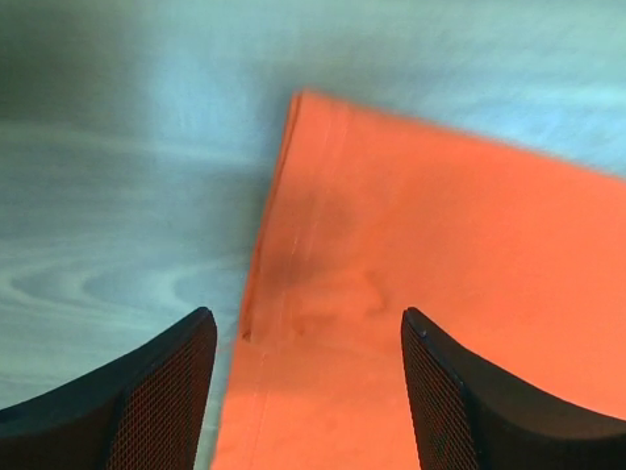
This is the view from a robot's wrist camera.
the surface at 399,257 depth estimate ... 0.203 m.
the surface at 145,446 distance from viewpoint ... 0.091 m.
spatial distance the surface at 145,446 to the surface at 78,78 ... 0.143 m.
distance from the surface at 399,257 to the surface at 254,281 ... 0.058 m.
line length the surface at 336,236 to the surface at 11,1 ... 0.138 m.
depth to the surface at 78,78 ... 0.186 m.
